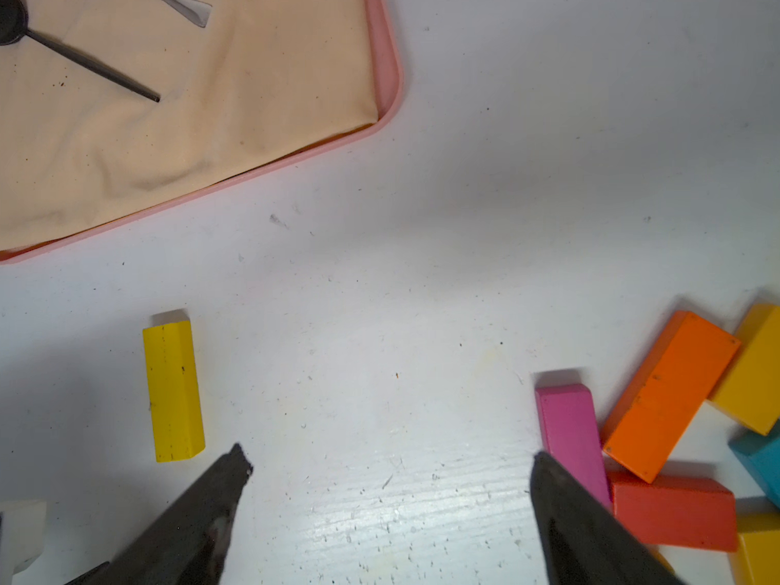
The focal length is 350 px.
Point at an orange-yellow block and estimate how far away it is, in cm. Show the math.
Position in the image: (691, 352)
Edges: (621, 463), (710, 323)
Span in pixels = √((710 - 621)² + (463 - 323)²) = 166 px
Actual span ≈ 8.8 cm
Distance from the camera = focal length × actual span / span in pixels = 350 × 8.8 / 166 = 18.6 cm
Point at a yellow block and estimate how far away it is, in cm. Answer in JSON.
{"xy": [171, 374], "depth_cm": 24.6}
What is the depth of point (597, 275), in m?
0.216
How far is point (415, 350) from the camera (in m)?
0.232
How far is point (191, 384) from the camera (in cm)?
25.0
